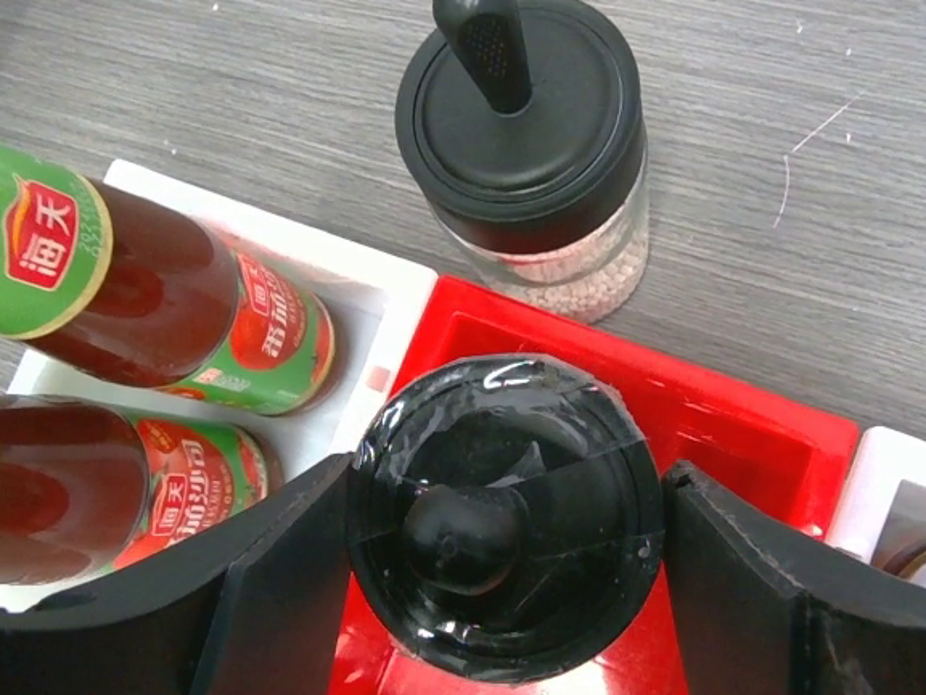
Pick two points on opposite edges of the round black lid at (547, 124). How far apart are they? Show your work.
True size ≈ 6.1 cm
Edges: (396, 124), (642, 124)
Apparent size = 642 - 396 = 246 px
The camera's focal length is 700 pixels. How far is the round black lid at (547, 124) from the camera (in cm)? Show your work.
Distance = focal length * true size / apparent size = 700 * 6.1 / 246 = 17.4 cm
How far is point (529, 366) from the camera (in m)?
0.134
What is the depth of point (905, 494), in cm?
17.0
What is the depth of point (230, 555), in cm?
9.1
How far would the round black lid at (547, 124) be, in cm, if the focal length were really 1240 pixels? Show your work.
Distance = focal length * true size / apparent size = 1240 * 6.1 / 246 = 30.7 cm
